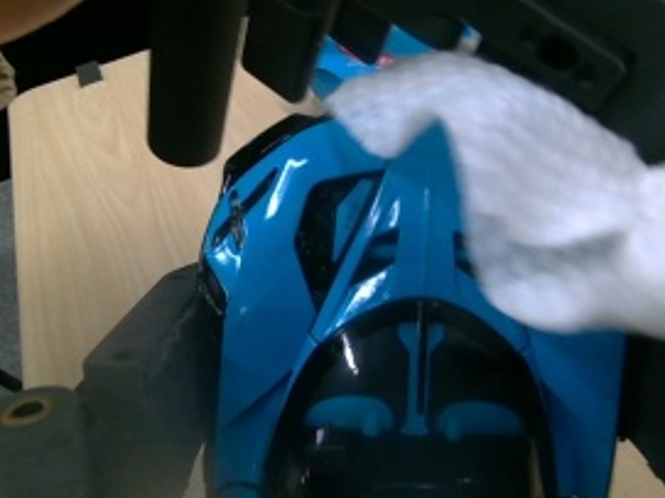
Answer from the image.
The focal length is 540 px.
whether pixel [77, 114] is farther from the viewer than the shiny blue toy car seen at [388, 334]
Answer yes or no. yes
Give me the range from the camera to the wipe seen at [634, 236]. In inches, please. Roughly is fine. about 3 inches
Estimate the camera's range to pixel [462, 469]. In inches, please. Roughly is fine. about 3 inches
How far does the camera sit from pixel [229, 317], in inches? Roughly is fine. about 3 inches
